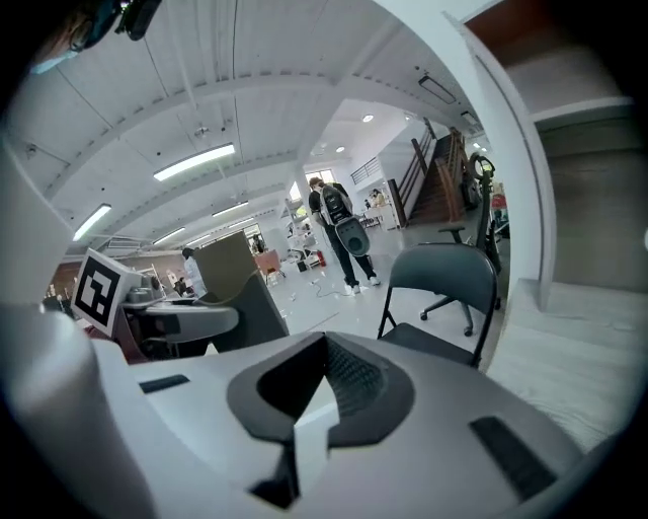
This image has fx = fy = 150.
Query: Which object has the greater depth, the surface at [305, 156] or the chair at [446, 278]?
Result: the surface at [305, 156]
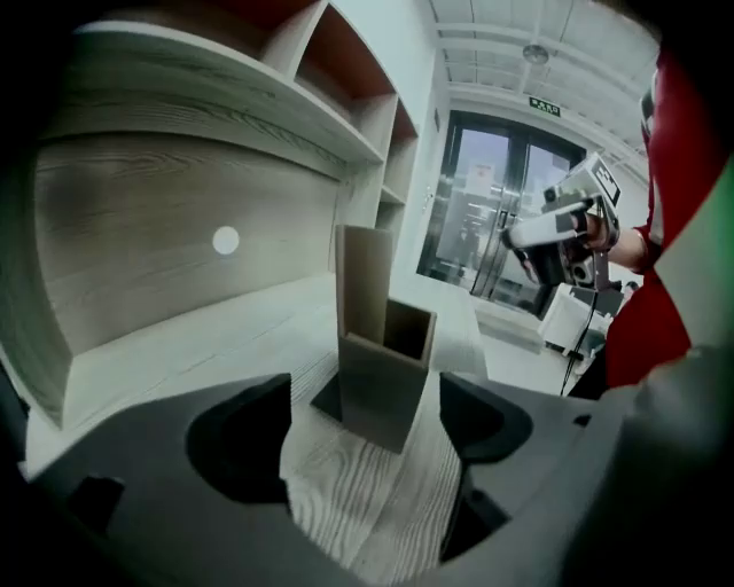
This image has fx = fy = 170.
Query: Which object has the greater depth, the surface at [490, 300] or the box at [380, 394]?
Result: the surface at [490, 300]
